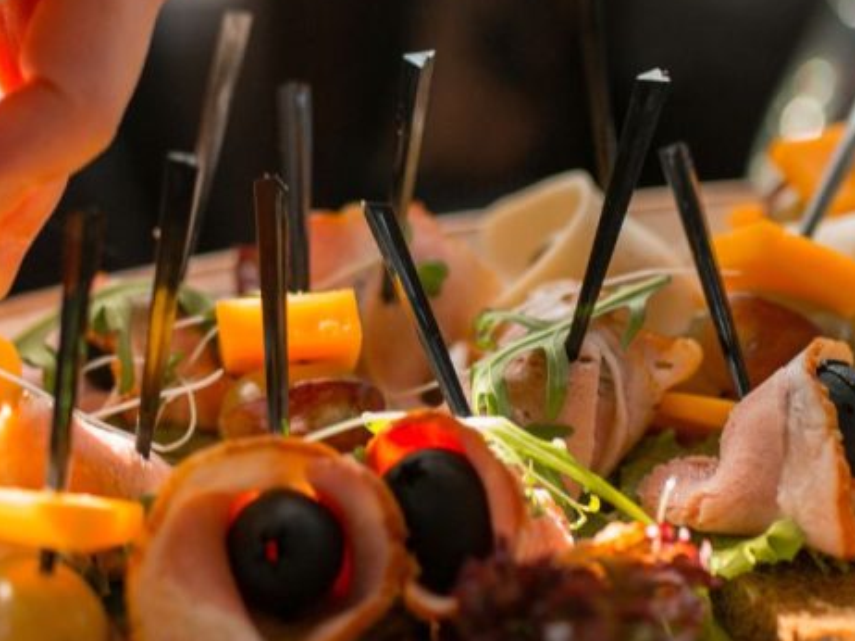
> What's the depth to the slice of ham at (x=208, y=591)?
0.364 m
> Guess how far the spot at pixel (x=785, y=628) is from the lens.
0.371 m
> What's farther from the viewpoint: the spot at pixel (x=445, y=497) or the spot at pixel (x=117, y=338)?
the spot at pixel (x=117, y=338)
> Find the depth of the spot at pixel (x=837, y=565).
0.393 m
